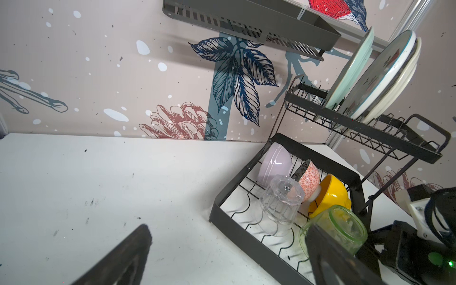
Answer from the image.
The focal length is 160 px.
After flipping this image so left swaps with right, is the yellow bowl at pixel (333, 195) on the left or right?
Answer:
left
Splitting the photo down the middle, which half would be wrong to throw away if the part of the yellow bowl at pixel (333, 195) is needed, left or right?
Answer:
right
